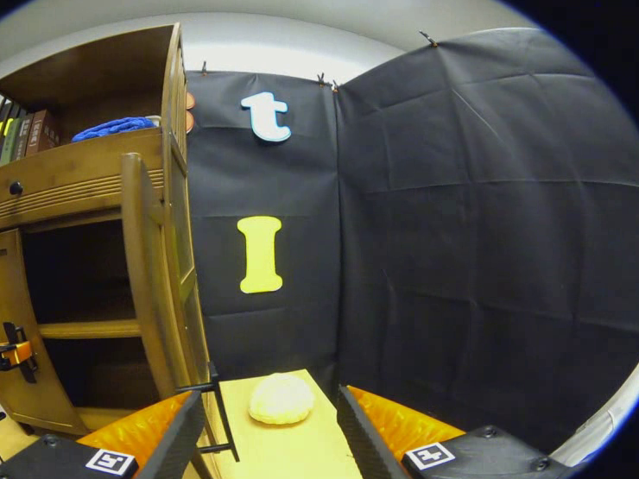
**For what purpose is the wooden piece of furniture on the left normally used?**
It is normally used for storing and displaying household belongings.

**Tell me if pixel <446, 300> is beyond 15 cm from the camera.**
Yes.

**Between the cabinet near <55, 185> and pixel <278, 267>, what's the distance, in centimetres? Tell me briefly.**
About 30 cm, straight-line.

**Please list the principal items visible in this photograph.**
Wooden cabinet, books, blue item, letter shapes, black sheeting, pale rounded object, gripper fingers

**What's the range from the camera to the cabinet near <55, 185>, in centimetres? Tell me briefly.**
Estimated at 10 cm.

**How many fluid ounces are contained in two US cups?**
16 US fluid ounces

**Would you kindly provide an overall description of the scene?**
A wooden cabinet with open compartments stands on the left, beside black sheeting that covers the walls. A blue and a yellow letter shape are mounted on the sheeting, and a pale rounded object rests on a light yellow surface below. Orange and black gripper parts appear along the lower edge of the view.

